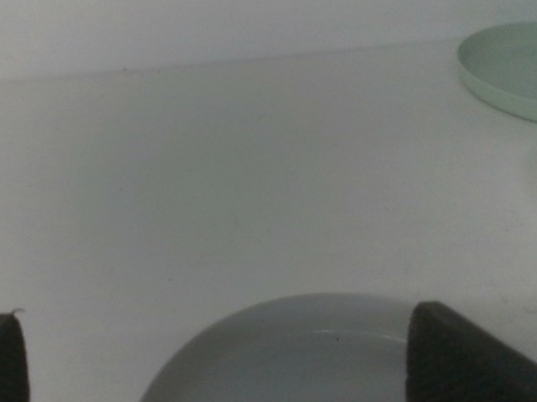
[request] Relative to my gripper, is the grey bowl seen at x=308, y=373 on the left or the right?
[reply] Looks like right.
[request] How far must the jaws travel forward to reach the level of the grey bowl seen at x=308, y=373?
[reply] I'd say 14.1 centimeters.
